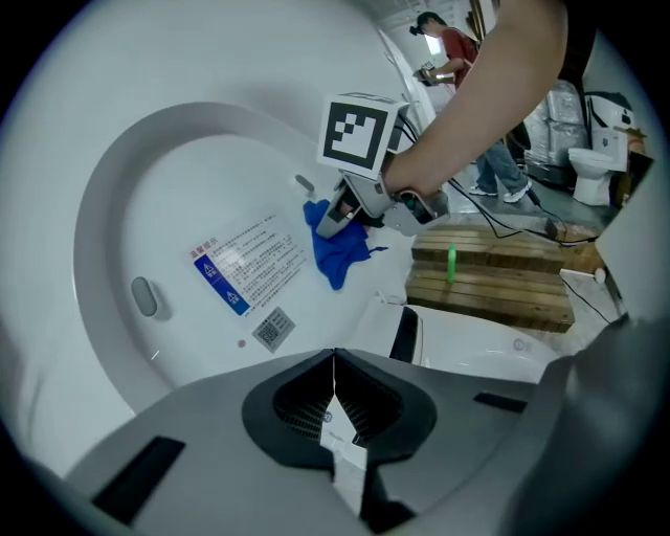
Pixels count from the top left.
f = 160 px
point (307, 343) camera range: 22 cm
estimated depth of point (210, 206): 16 cm
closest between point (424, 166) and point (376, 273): point (424, 166)
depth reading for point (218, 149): 16 cm
